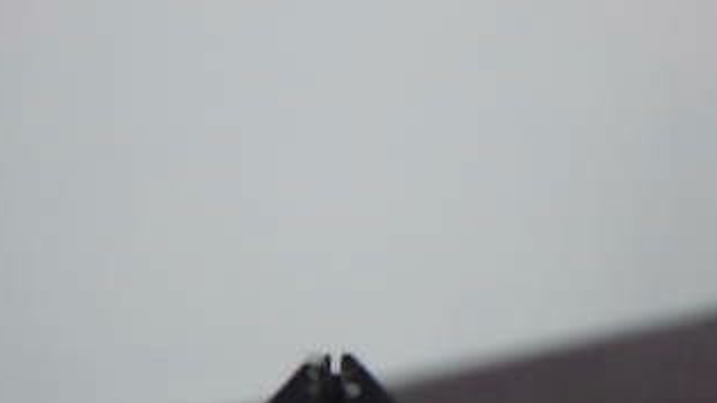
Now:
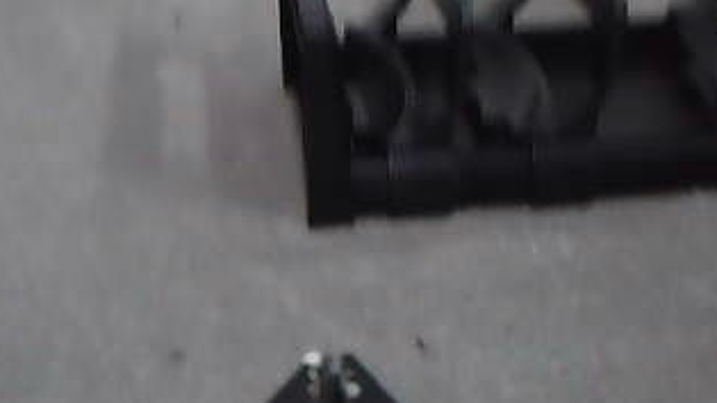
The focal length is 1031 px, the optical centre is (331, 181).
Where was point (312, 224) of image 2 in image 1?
out of view
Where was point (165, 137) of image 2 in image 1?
out of view
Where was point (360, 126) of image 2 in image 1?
out of view
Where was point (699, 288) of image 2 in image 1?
out of view
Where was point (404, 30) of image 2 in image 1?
out of view
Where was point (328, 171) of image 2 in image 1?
out of view
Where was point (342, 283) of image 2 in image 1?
out of view
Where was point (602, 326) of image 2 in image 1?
out of view
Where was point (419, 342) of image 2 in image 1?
out of view
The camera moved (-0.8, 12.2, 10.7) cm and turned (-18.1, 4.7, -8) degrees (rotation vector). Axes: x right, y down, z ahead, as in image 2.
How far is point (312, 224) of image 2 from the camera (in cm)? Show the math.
In image 1: out of view, so can't triangulate
Estimated depth ≈ 36.1 cm
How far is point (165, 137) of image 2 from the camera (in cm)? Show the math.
In image 1: out of view, so can't triangulate
Estimated depth ≈ 41.1 cm
